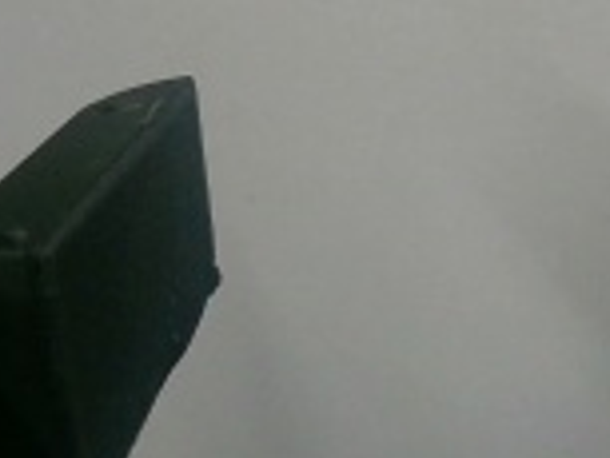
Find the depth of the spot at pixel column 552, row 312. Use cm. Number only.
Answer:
14.6
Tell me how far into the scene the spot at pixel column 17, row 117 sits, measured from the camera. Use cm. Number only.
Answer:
22.7
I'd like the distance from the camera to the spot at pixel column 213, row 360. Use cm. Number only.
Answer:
17.4
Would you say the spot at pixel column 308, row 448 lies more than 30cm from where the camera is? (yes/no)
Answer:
no
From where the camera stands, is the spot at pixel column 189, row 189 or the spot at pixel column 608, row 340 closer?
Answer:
spot at pixel column 189, row 189
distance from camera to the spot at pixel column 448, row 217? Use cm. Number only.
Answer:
16.2
